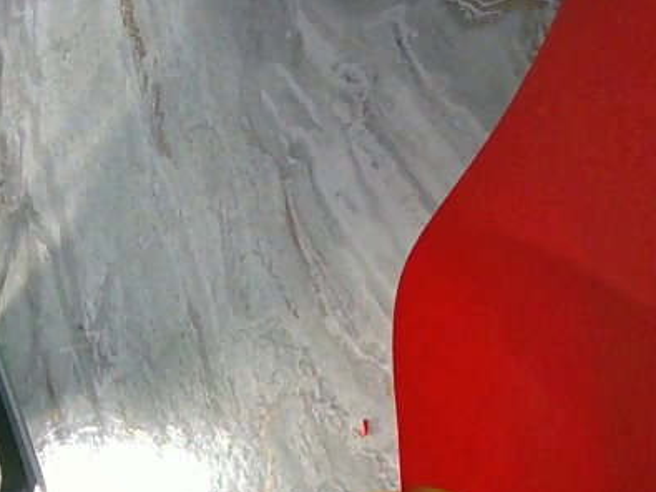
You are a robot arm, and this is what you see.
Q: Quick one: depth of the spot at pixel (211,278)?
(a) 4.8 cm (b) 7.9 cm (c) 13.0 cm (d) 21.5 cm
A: (d) 21.5 cm
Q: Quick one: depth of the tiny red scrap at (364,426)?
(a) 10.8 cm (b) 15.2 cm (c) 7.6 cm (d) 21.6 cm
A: (b) 15.2 cm
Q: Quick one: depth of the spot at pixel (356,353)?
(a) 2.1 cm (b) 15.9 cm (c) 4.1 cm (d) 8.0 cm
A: (b) 15.9 cm
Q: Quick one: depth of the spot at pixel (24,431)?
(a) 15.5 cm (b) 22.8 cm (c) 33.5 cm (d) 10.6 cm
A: (c) 33.5 cm
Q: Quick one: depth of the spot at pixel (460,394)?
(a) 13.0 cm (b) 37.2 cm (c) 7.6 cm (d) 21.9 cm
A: (a) 13.0 cm
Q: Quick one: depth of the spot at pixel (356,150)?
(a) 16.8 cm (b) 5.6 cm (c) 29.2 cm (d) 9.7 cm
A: (a) 16.8 cm
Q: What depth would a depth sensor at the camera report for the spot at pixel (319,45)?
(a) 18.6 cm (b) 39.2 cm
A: (a) 18.6 cm
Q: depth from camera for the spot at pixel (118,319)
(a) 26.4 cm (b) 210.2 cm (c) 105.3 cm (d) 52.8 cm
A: (a) 26.4 cm
